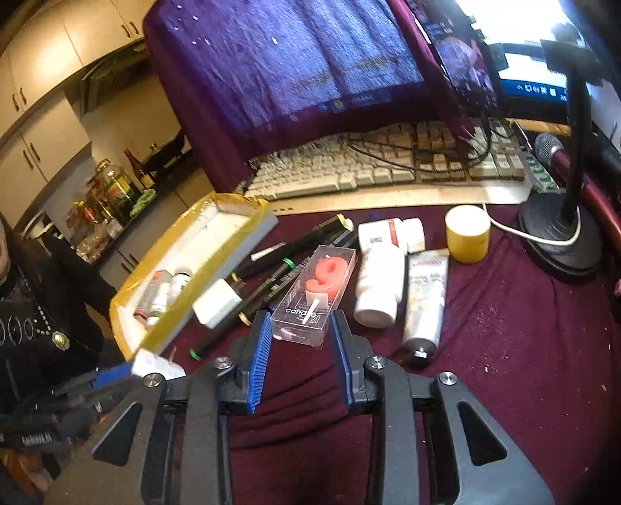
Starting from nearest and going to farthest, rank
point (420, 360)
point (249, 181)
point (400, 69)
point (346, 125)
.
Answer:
point (420, 360) < point (400, 69) < point (346, 125) < point (249, 181)

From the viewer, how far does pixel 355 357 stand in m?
0.081

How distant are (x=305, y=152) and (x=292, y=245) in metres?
0.196

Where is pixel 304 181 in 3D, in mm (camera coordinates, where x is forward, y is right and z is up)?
(338, 8, 108)

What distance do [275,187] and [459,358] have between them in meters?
0.336

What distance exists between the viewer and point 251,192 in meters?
0.399

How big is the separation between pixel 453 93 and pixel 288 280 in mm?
265

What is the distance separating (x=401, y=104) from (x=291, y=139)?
18.8cm

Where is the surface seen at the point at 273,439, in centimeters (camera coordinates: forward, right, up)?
(13.6, -1.9, -13.3)

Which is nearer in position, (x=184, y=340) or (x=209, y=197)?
(x=184, y=340)

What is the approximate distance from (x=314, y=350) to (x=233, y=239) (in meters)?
0.176

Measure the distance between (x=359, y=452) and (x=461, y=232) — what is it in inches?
6.74

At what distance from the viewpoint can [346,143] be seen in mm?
334

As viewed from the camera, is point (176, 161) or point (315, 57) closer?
point (315, 57)

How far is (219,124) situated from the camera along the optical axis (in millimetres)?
377

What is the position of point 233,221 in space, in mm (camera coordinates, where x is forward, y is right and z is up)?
(404, -114, 59)

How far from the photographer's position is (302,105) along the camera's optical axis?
31.7 centimetres

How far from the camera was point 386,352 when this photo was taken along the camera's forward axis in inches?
5.94

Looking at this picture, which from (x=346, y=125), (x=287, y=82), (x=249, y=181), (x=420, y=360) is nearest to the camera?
(x=420, y=360)

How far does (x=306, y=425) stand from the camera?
0.446ft

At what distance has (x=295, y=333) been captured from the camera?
0.126 m

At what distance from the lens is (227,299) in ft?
0.775

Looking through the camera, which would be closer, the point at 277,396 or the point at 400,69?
the point at 277,396
